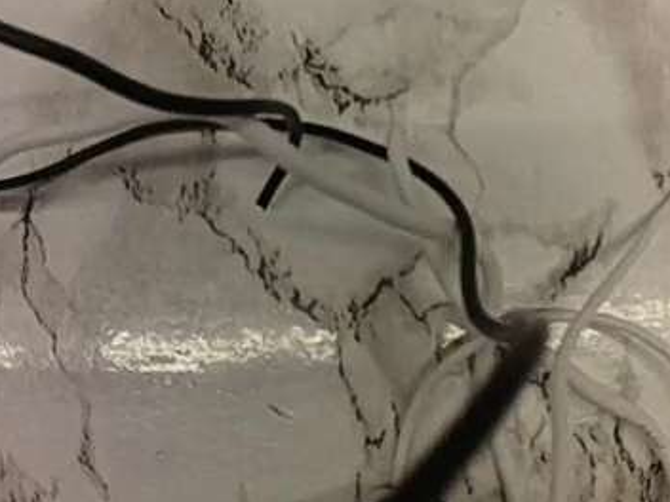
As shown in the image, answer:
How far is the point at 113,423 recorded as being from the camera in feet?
0.347

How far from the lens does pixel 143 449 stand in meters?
0.105

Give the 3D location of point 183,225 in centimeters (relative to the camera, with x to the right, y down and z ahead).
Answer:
(-2.5, -0.4, 10.7)

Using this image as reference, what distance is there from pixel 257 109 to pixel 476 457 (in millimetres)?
68

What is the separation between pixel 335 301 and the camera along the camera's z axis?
0.104 m

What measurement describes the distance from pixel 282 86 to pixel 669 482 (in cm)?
9.5

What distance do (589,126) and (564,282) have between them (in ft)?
0.088

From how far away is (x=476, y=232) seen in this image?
10.4 cm

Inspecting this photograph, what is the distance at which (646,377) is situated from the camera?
99 mm

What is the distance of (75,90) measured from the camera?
11.1cm

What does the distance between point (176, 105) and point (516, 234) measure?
0.201 ft

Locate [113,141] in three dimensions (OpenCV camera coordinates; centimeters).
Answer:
(-3.9, -1.9, 11.0)

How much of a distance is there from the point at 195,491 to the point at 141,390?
0.019 metres

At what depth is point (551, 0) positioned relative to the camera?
0.106 m

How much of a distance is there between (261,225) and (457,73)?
0.136ft

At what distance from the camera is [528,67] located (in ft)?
0.345

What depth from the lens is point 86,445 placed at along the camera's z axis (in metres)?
0.106

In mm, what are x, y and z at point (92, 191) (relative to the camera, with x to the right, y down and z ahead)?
(-42, -10, 109)
